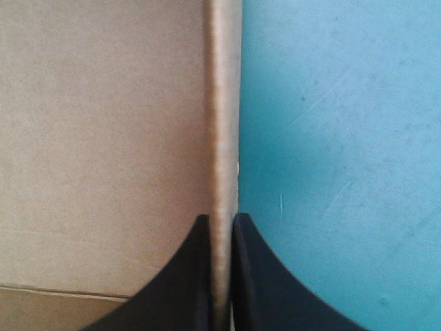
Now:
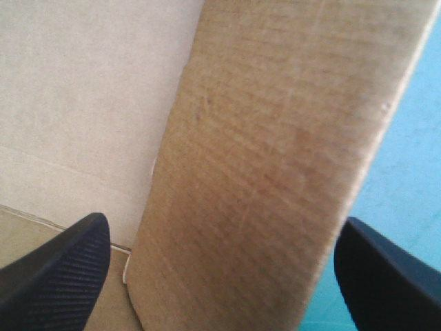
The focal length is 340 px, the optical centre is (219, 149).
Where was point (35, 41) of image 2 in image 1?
out of view
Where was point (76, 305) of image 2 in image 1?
on the gripper
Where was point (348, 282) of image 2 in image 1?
on the gripper
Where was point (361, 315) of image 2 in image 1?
on the gripper
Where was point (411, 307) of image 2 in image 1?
on the gripper
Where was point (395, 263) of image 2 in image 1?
on the gripper
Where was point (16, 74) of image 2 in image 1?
out of view
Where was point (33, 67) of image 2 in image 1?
out of view
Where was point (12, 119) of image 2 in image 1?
out of view
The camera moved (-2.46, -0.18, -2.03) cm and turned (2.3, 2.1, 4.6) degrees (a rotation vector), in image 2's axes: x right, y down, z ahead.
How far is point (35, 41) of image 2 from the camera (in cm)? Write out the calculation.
Match in image 1: out of view, so can't triangulate
Estimated depth ≈ 19.4 cm
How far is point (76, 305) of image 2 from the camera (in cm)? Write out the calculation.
Match in image 1: it moves with the camera, so can't triangulate
Estimated depth ≈ 9.7 cm
